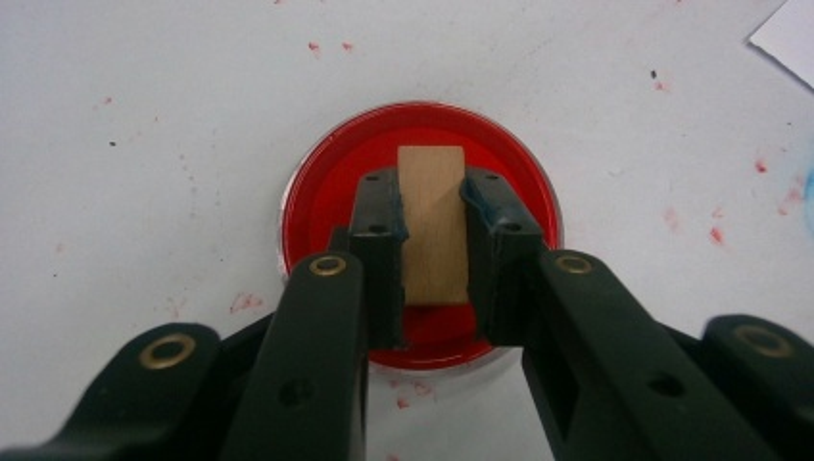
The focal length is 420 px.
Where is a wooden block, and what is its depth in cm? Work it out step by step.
Position in the image: (430, 166)
Opposite edges: (430, 147), (436, 305)
Span in pixels = √((436 − 430)² + (305 − 147)²) = 158 px
True span ≈ 3.9 cm
Distance from the camera = focal length × true span ÷ span in pixels = 420 × 3.9 ÷ 158 = 10.4 cm
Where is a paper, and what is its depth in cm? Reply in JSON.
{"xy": [784, 37], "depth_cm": 14.7}
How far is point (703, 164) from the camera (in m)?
0.136
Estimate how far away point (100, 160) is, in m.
0.135
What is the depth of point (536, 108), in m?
0.141
